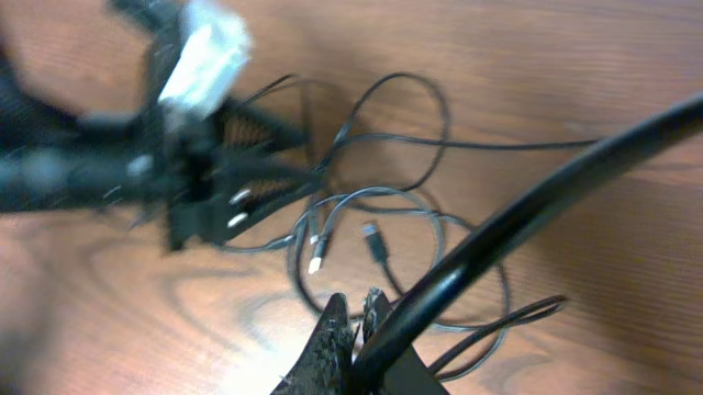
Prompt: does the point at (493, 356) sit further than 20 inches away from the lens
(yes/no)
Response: no

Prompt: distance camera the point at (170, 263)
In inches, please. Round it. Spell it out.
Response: fifteen inches

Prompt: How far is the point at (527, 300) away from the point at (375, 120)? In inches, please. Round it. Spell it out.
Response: nine inches

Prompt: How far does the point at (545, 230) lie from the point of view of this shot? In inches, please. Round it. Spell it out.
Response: thirteen inches

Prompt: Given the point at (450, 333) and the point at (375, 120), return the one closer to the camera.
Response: the point at (450, 333)

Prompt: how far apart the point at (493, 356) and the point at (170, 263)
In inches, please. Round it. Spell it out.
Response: thirteen inches

